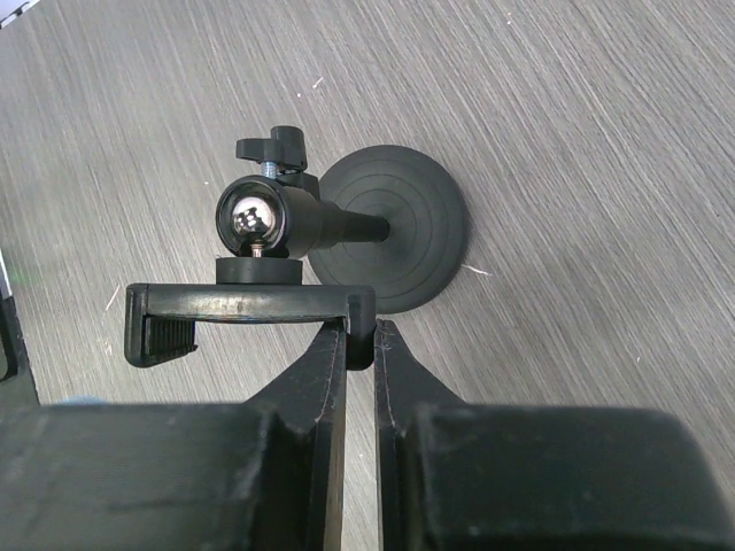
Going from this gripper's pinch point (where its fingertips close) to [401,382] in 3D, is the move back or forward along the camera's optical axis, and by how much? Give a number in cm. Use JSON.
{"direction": "back", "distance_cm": 6.1}

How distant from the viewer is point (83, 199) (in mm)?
395

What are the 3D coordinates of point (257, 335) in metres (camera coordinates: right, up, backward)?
(-0.083, -0.045, -0.335)

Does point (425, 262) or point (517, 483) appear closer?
point (517, 483)

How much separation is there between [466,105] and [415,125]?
0.126ft

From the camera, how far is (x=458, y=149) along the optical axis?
312 mm

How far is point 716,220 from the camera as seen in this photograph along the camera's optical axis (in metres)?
0.27

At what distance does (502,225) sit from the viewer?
0.30m

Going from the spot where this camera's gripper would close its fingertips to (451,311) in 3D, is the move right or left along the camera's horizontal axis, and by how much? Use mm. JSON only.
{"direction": "right", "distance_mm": 58}

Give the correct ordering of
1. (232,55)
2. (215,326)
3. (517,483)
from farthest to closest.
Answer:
(232,55) → (215,326) → (517,483)

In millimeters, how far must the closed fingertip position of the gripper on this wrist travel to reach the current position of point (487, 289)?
167

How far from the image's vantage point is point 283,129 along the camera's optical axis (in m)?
0.16

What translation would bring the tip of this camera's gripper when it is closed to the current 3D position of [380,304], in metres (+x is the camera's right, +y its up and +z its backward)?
(0.011, -0.002, -0.157)

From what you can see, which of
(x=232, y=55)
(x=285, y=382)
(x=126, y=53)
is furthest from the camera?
(x=126, y=53)

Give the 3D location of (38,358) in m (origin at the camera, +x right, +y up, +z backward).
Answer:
(-0.288, -0.073, -0.387)

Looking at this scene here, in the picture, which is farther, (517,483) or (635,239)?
(635,239)

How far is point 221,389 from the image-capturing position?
33.7 cm

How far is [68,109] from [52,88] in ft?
0.10

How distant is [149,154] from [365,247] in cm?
21.5

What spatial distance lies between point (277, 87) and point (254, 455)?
36.1 centimetres

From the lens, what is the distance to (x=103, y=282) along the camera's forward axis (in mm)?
378

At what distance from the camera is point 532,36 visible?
12.11 inches

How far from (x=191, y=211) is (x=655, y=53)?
1.144 ft

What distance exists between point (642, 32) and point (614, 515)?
35.2 cm

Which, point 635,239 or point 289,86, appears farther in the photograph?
point 289,86

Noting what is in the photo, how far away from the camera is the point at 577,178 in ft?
0.95

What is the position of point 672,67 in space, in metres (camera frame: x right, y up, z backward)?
(0.192, 0.132, -0.282)
